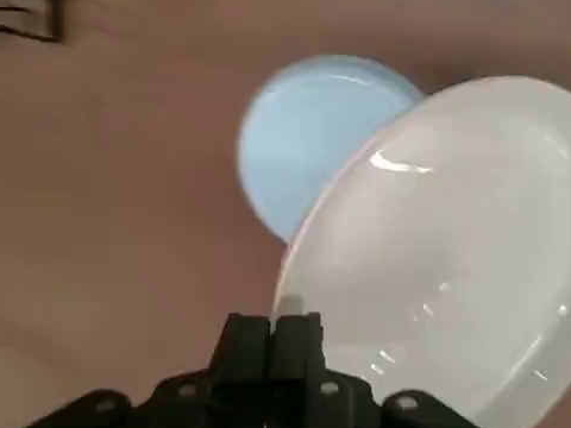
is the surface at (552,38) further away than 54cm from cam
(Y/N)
N

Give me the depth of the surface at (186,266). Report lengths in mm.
499mm

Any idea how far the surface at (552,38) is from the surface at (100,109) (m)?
0.392m

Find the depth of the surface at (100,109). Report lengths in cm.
44.9cm

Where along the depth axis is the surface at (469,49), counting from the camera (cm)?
31.9cm

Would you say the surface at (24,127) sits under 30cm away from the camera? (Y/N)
N

